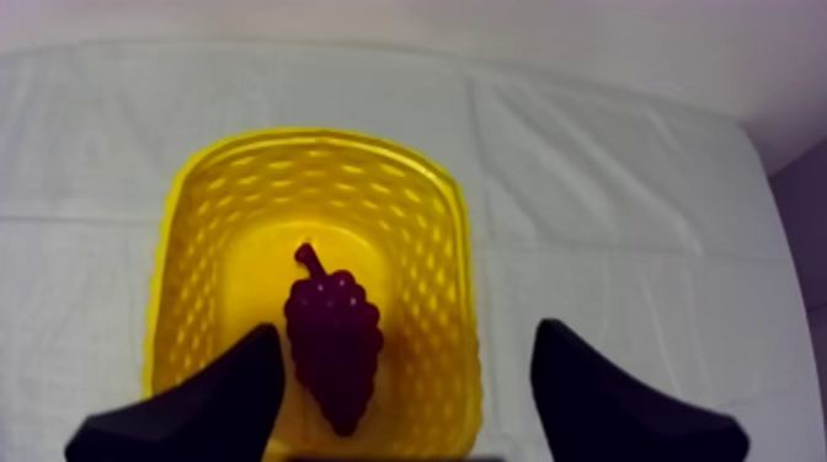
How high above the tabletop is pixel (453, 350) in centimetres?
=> 8
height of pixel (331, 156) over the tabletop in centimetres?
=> 8
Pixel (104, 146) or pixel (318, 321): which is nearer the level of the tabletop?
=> pixel (104, 146)
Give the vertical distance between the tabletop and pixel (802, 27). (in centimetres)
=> 18
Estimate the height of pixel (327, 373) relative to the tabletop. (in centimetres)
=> 3
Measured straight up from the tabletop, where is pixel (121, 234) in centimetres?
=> 0
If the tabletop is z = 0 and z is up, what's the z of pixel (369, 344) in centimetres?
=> 3
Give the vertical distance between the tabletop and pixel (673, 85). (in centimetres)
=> 2
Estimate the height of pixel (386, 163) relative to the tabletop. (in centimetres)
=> 8
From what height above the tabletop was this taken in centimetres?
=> 35
